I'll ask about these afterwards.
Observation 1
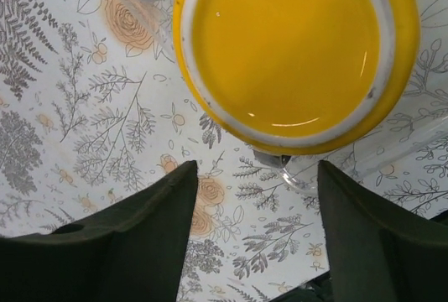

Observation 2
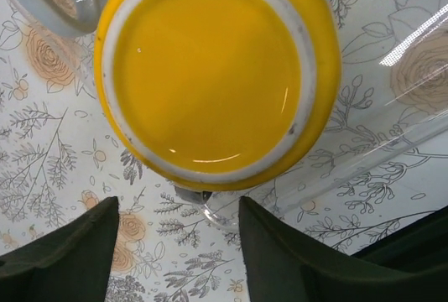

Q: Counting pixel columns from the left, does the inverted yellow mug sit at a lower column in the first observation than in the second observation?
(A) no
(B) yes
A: A
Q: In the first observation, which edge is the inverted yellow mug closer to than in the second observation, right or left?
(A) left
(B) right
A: B
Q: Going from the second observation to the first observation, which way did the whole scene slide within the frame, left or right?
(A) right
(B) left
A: A
